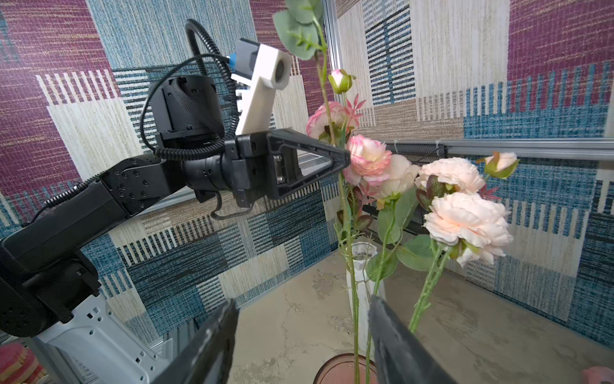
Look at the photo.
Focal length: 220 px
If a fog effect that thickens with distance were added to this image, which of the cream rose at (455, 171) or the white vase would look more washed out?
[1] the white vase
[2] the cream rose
[1] the white vase
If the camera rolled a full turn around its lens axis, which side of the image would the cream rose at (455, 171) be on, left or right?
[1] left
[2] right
[2] right
